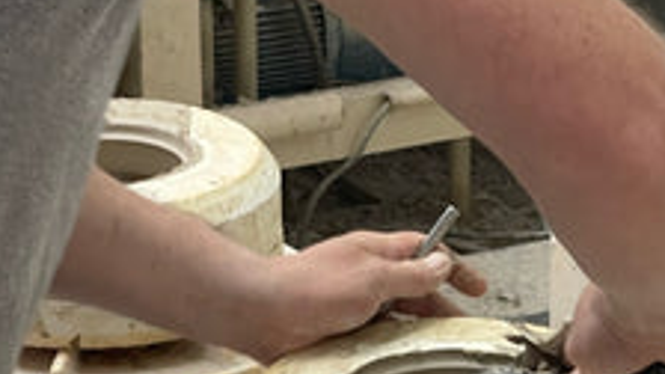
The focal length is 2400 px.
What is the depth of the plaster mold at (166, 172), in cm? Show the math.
Endpoints: (27, 348), (269, 150)
Real size ≈ 27.8 cm
Size in pixels = √((269 − 27)² + (348 − 150)²) = 313 px
Depth = focal length × real size ÷ size in pixels = 2400 × 27.8 ÷ 313 = 213.2 cm
